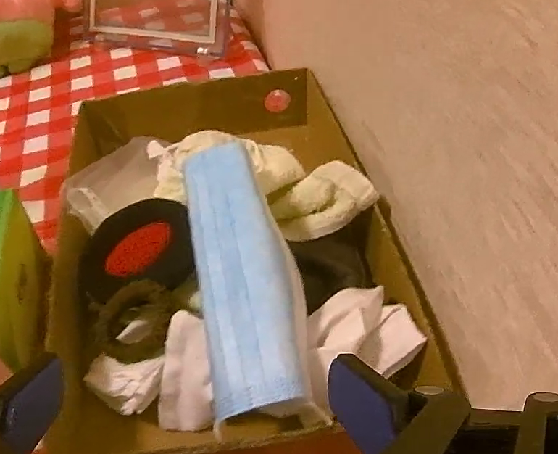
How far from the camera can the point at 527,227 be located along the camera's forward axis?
0.213m

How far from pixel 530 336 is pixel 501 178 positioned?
70 millimetres

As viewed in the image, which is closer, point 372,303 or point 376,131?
point 372,303

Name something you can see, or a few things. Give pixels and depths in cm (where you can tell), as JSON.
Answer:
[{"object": "dark brown hair tie", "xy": [130, 312]}, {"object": "blue face mask", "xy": [251, 290], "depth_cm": 28.3}, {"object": "cardboard box", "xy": [191, 446]}]

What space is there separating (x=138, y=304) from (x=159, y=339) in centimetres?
2.6

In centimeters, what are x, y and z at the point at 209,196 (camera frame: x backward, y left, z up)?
(-32.7, 4.2, 1.8)

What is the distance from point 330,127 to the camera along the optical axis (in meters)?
0.441

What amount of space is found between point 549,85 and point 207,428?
0.262 metres

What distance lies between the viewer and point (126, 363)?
1.027 ft

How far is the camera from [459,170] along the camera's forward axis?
26.2cm

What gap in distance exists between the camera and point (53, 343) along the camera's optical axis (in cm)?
28.6

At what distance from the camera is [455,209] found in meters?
0.275

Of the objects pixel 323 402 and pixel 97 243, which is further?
pixel 97 243

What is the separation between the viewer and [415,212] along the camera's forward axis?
1.073ft

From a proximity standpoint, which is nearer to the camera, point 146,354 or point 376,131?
point 146,354

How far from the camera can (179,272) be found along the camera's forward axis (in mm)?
326

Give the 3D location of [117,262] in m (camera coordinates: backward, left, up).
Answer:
(-0.340, 0.104, -0.023)

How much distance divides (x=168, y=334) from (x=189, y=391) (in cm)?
3.5
